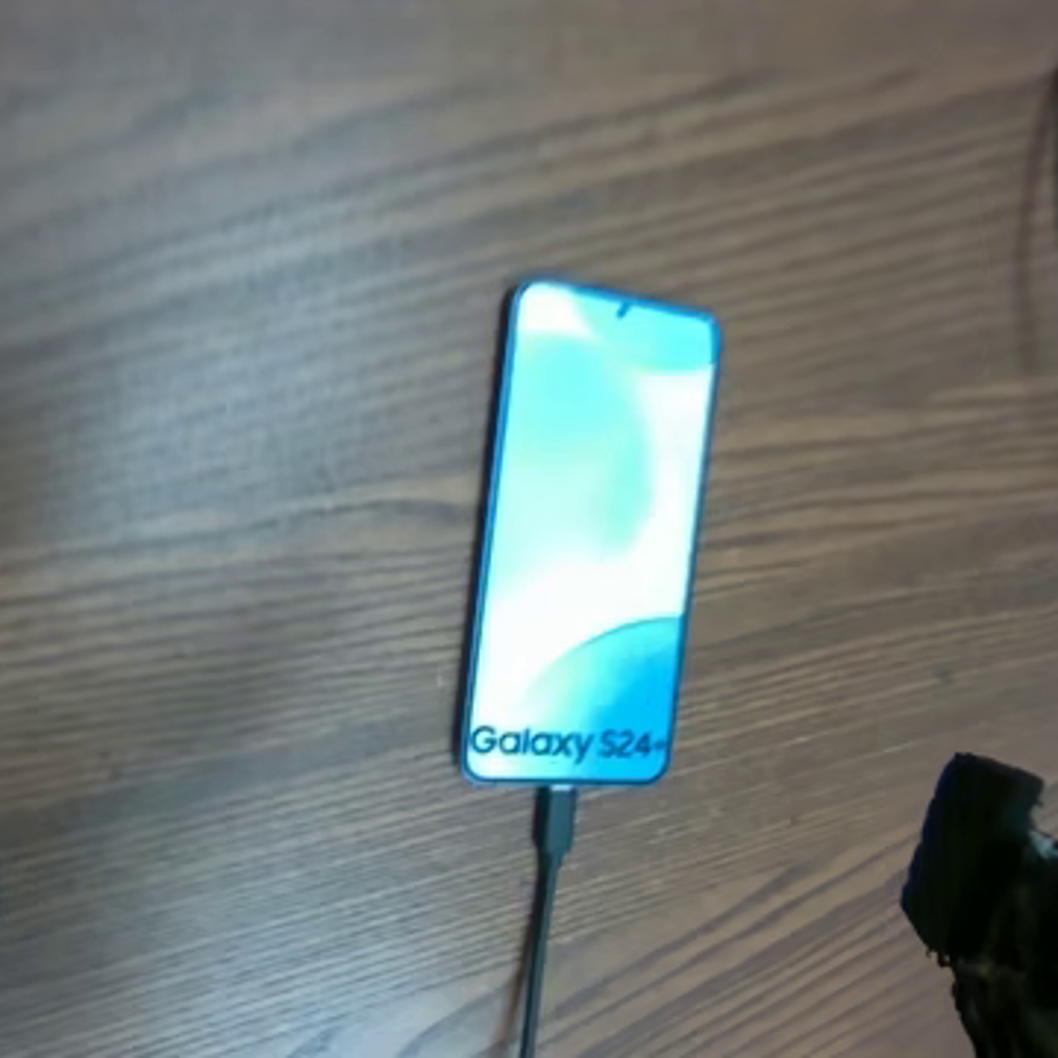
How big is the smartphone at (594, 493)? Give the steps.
Physical span ≈ 15.8 cm
Edges: (559, 784), (619, 291)
Span in the image = √((619 − 559)² + (784 − 291)²) = 497 px
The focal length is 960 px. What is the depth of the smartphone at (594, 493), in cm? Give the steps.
Distance from the camera = focal length × physical span ÷ span in the image = 960 × 15.8 ÷ 497 = 30.5 cm
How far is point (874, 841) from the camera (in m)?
0.36
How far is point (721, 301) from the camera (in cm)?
32.5
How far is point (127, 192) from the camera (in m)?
0.26
